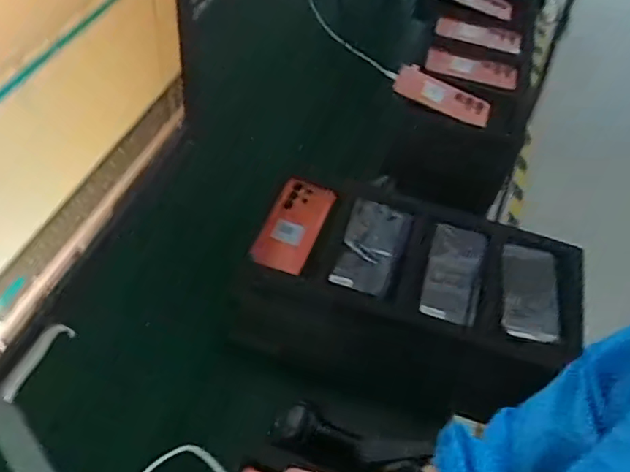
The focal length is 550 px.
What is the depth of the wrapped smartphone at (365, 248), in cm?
77.9
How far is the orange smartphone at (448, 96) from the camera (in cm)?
88.6
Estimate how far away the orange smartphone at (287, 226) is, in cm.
80.3
